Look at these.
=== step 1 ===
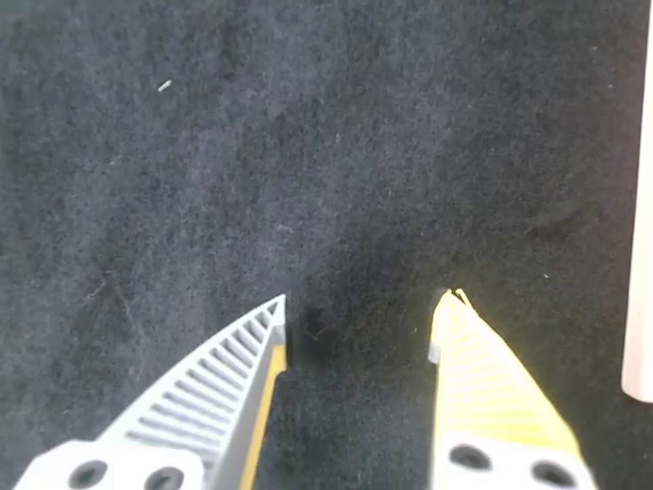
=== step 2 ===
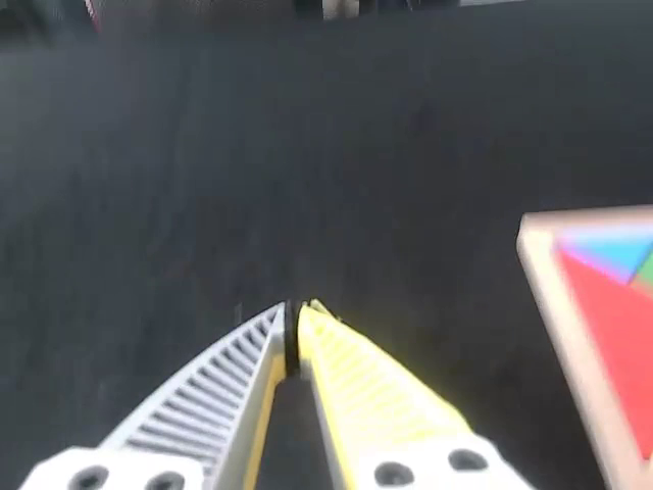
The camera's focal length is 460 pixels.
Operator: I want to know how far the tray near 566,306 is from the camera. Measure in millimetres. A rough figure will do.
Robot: 197 mm
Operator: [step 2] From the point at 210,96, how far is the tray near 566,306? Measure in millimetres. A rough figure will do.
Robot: 253 mm
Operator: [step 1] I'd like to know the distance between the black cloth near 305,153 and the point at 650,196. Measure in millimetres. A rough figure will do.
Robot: 94 mm
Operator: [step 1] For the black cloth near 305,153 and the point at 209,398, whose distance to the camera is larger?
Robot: the black cloth near 305,153
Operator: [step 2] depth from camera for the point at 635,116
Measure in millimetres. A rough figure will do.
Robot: 267 mm
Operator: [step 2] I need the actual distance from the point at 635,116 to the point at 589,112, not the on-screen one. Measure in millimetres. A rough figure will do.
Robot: 24 mm
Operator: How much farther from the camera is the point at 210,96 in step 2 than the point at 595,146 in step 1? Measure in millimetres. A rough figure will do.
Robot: 194 mm
